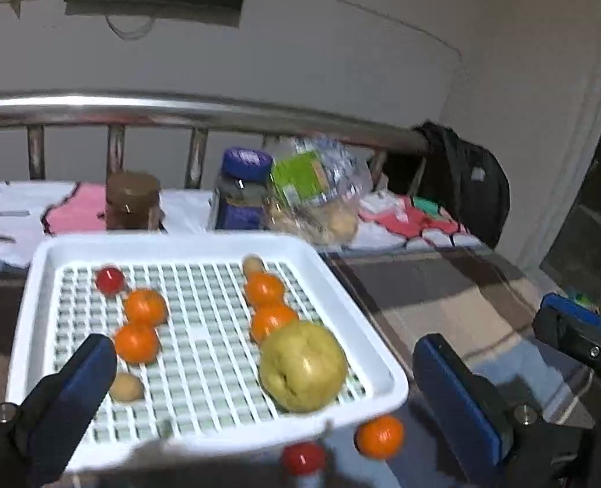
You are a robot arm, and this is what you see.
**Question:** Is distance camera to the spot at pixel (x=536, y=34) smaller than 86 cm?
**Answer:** No.

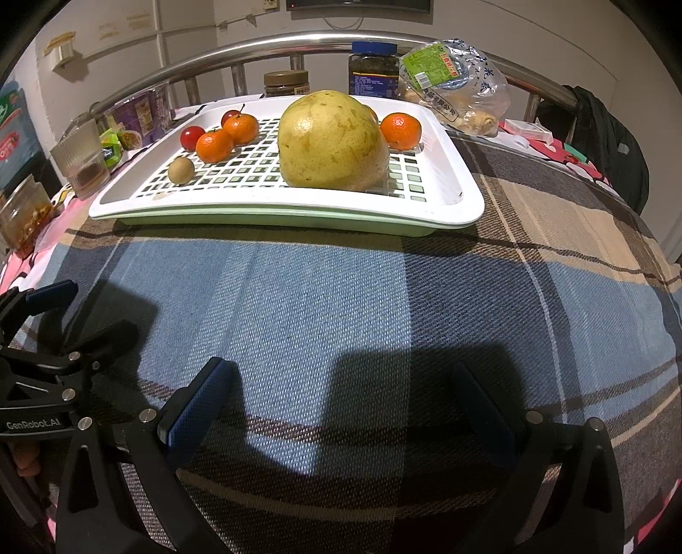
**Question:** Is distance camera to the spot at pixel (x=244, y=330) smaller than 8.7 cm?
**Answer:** No.

